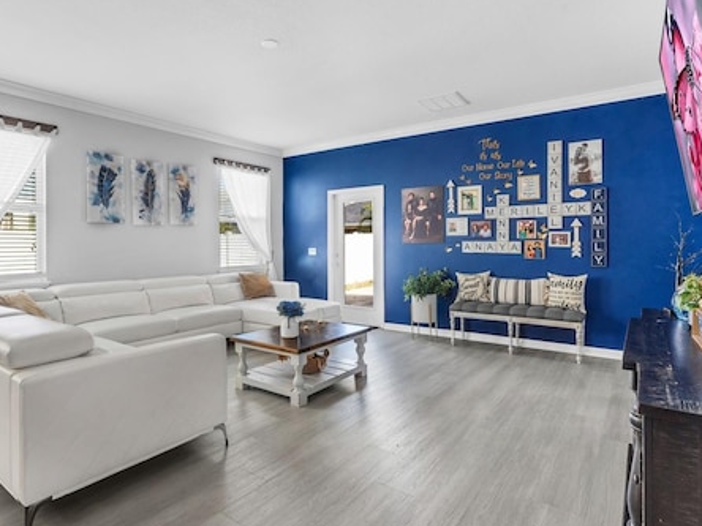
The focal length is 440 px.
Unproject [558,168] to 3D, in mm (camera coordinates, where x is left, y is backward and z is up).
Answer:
(-2278, -4723, 1047)

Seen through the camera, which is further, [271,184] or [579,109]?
[271,184]

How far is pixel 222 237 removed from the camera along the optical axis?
20.6ft

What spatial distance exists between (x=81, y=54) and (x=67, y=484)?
3.17 metres

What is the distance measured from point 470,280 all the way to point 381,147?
2.28m

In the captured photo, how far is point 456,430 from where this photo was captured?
2.90m

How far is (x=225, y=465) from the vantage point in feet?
8.11

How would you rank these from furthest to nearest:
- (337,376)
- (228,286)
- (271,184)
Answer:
1. (271,184)
2. (228,286)
3. (337,376)

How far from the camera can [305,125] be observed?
221 inches

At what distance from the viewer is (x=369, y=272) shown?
6444 millimetres

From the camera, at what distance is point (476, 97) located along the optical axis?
4544 mm

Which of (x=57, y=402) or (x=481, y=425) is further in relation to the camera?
(x=481, y=425)

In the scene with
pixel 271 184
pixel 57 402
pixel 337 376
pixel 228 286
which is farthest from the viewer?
pixel 271 184

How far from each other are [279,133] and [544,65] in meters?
3.53

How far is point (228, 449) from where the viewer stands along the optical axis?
2.65 meters

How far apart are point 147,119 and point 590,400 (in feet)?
17.7

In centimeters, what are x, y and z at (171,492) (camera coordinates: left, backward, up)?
(88, -222, -112)

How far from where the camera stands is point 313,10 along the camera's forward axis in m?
2.77

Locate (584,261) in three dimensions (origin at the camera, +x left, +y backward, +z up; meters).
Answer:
(-2.49, -4.65, 0.03)

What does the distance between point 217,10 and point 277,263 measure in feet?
15.4

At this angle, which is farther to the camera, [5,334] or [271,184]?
[271,184]

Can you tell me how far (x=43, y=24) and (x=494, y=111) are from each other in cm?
437

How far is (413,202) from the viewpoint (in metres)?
5.85
